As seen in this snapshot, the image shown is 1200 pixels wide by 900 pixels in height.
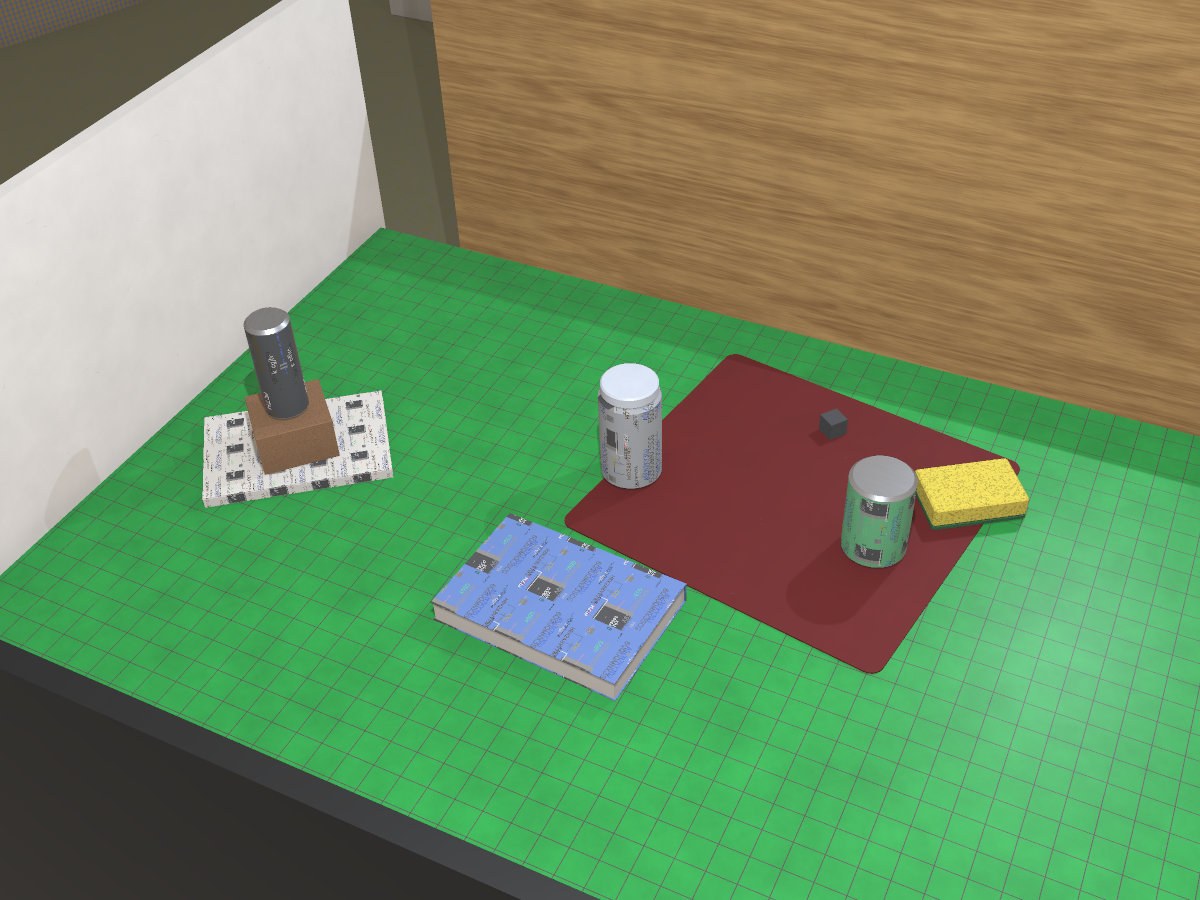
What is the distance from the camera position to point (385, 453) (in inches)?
65.60

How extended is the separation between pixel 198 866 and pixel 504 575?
546mm

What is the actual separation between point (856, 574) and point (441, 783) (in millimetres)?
515

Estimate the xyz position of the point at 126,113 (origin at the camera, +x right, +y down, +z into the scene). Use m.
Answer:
(-0.540, -0.383, 1.535)

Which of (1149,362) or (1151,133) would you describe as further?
(1149,362)

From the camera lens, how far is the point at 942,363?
205.8cm

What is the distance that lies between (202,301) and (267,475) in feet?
0.879

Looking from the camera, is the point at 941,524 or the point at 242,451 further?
the point at 242,451

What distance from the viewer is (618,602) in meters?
1.452

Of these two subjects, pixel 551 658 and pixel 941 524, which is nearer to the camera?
pixel 551 658

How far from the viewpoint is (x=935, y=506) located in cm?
153.7

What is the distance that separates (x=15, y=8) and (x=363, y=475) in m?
3.140

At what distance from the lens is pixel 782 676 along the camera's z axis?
4.612 feet

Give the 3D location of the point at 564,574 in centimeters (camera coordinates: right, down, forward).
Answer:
(-3.9, 13.7, 148.5)

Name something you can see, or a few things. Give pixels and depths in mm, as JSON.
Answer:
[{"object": "box", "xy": [293, 433], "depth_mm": 1619}, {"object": "can", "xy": [878, 511], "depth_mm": 1450}]

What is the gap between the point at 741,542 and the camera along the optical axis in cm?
154.9

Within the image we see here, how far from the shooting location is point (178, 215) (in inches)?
65.28

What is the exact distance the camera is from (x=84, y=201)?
1.512 m
